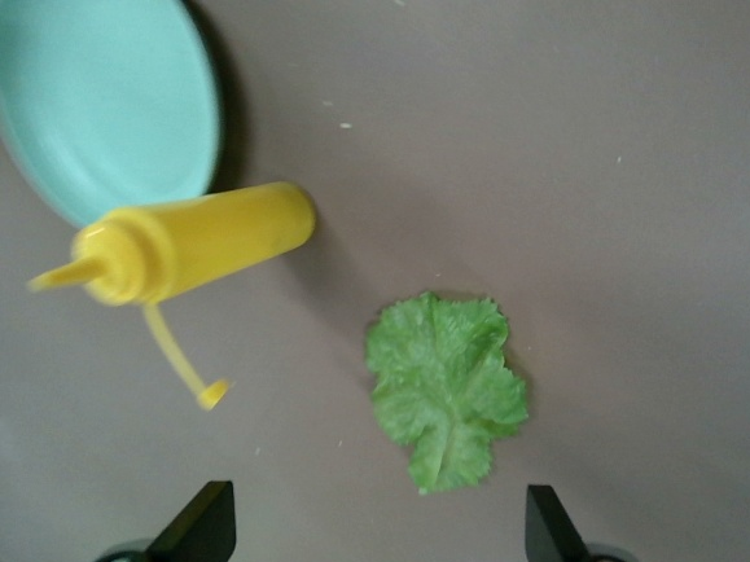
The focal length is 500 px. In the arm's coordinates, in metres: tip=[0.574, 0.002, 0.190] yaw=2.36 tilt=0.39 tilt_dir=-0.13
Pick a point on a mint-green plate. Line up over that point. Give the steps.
Mint-green plate: pixel (110, 119)
Where the gripper would land: (485, 312)
Gap right in the picture ~ -0.289 m
Gap up in the picture ~ 0.124 m
Picture right, in the arm's axes = (cos(yaw), sin(yaw)) = (cos(2.36), sin(2.36)) = (-0.710, 0.704)
Picture up, in the arm's axes = (-sin(yaw), cos(yaw)) = (-0.704, -0.710)
Move = gap right * picture right + gap up * picture up = -0.289 * (-0.710, 0.704) + 0.124 * (-0.704, -0.710) = (0.118, -0.291) m
New position = tip + move = (0.574, 0.002) + (0.118, -0.291) = (0.692, -0.289) m
Length of the move = sqrt(0.118**2 + (-0.291)**2) = 0.314 m
Lined up already (within 0.02 m)? 0.314 >= 0.02, so no
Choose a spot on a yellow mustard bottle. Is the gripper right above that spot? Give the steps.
Yellow mustard bottle: pixel (143, 255)
Where the gripper would land: (485, 312)
Gap right in the picture ~ -0.133 m
Gap up in the picture ~ 0.061 m
Picture right, in the arm's axes = (cos(yaw), sin(yaw)) = (cos(2.36), sin(2.36)) = (-0.710, 0.704)
Picture up, in the arm's axes = (-sin(yaw), cos(yaw)) = (-0.704, -0.710)
Move = gap right * picture right + gap up * picture up = -0.133 * (-0.710, 0.704) + 0.061 * (-0.704, -0.710) = (0.051, -0.137) m
New position = tip + move = (0.574, 0.002) + (0.051, -0.137) = (0.625, -0.135) m
Length of the move = sqrt(0.051**2 + (-0.137)**2) = 0.146 m
Lined up (within 0.02 m)? 0.146 >= 0.02, so no
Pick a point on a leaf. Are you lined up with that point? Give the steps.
Leaf: pixel (447, 398)
Where the gripper would land: (485, 312)
Gap right in the picture ~ -0.024 m
Gap up in the picture ~ -0.066 m
Picture right, in the arm's axes = (cos(yaw), sin(yaw)) = (cos(2.36), sin(2.36)) = (-0.710, 0.704)
Picture up, in the arm's axes = (-sin(yaw), cos(yaw)) = (-0.704, -0.710)
Move = gap right * picture right + gap up * picture up = -0.024 * (-0.710, 0.704) + (-0.066) * (-0.704, -0.710) = (0.064, 0.030) m
New position = tip + move = (0.574, 0.002) + (0.064, 0.030) = (0.638, 0.032) m
Length of the move = sqrt(0.064**2 + 0.030**2) = 0.071 m
Lined up (within 0.02 m)? 0.071 >= 0.02, so no
